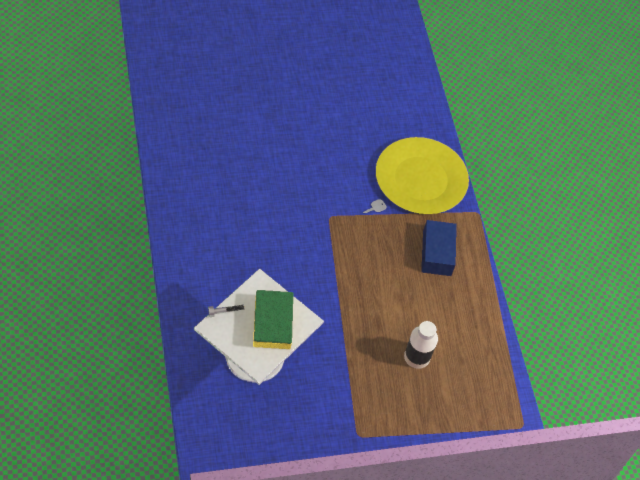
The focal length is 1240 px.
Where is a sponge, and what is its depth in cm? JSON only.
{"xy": [273, 319], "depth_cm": 208.4}
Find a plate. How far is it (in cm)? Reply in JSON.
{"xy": [422, 175], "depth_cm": 245.8}
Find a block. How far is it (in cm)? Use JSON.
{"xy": [439, 248], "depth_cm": 232.5}
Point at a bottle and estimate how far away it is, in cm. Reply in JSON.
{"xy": [421, 345], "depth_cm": 216.4}
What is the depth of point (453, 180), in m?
2.454
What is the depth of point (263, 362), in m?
2.068
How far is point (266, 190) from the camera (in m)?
2.404
